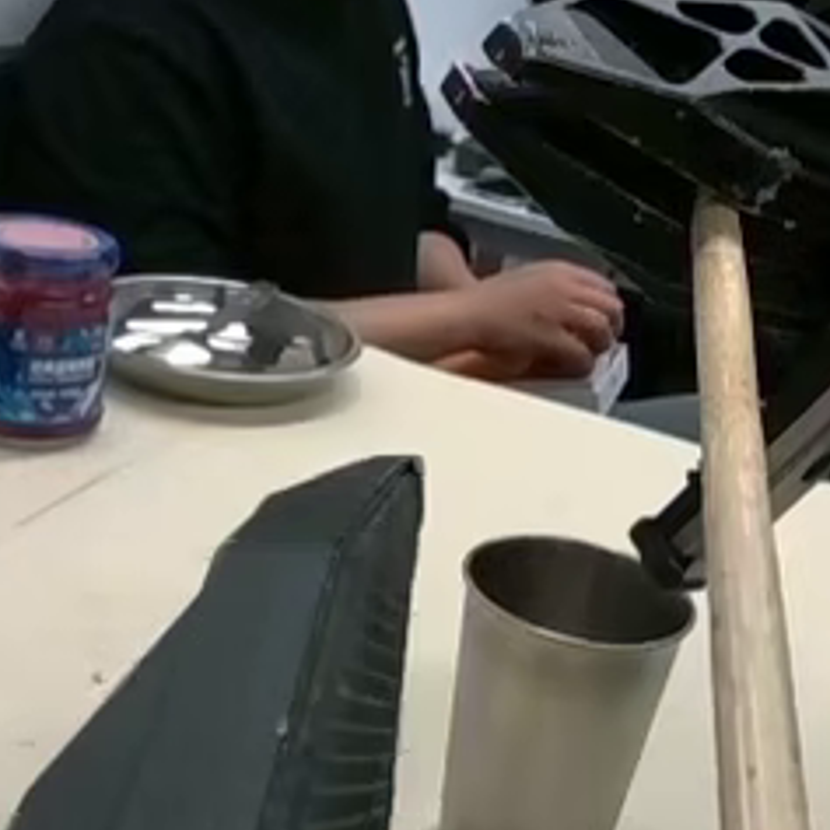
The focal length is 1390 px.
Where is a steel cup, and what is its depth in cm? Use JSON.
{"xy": [551, 705], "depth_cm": 34.6}
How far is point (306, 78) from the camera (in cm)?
105.7
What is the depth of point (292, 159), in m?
1.022
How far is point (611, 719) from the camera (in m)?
0.352
